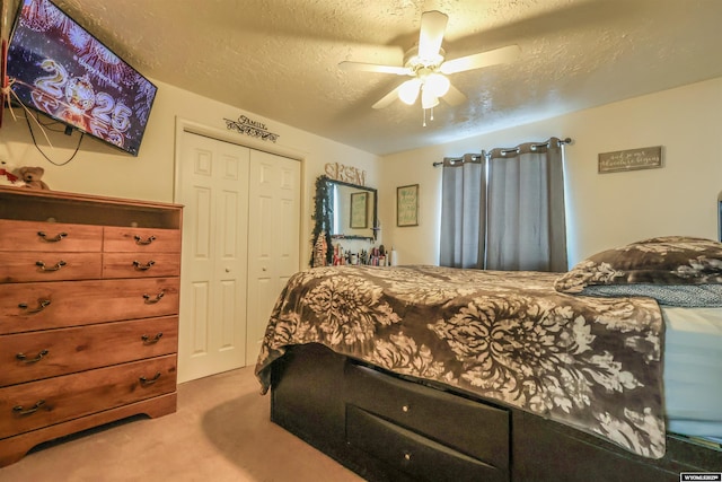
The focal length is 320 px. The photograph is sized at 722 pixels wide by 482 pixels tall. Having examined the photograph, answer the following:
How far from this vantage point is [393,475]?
4.45ft

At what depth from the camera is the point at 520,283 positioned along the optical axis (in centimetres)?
165

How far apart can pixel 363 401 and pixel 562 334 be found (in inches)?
35.8

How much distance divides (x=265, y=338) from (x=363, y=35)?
1.84 m

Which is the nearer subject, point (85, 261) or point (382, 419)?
point (382, 419)

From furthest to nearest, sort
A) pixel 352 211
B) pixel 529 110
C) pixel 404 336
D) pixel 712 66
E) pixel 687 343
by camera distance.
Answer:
pixel 352 211, pixel 529 110, pixel 712 66, pixel 404 336, pixel 687 343

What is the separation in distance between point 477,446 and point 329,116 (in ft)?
8.89

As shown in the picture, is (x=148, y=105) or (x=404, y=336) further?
(x=148, y=105)

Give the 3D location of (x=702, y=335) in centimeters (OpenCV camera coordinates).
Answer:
(87, 24, 81)

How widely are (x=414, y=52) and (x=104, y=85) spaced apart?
1.82 metres

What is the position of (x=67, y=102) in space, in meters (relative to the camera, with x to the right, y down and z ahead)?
(-1.60, -0.75, 1.72)

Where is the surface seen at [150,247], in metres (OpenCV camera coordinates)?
(-1.32, 0.04, 1.98)

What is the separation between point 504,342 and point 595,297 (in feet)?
1.06

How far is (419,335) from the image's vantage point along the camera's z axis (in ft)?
4.21

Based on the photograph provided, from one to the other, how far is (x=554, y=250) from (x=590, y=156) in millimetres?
861

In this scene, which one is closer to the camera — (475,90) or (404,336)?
(404,336)

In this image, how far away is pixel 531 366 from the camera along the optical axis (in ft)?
3.34

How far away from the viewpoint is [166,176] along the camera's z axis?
2.43m

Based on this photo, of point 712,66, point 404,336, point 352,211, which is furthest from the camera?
point 352,211

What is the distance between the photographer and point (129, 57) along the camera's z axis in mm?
2045

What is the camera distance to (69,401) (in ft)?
5.53

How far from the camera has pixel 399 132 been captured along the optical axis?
10.9ft

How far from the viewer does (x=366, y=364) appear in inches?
58.9
